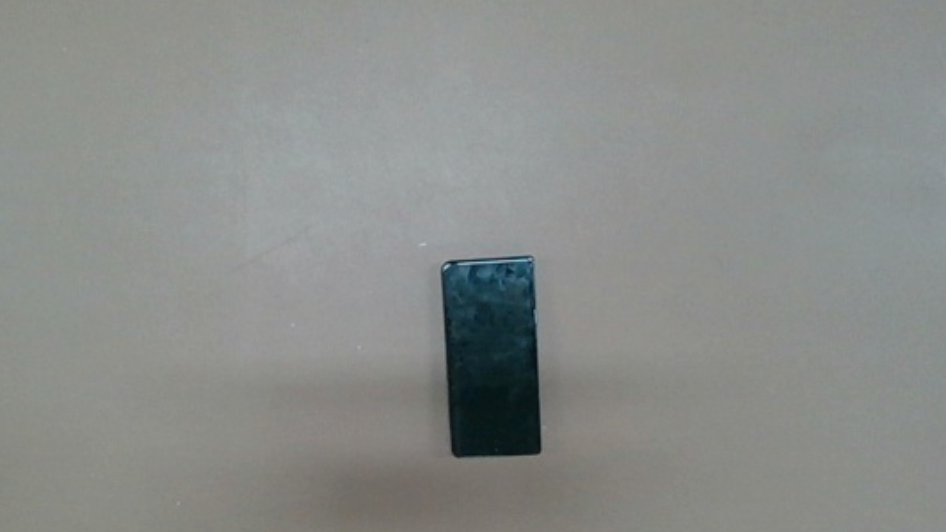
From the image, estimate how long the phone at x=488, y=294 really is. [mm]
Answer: I'd guess 156mm.
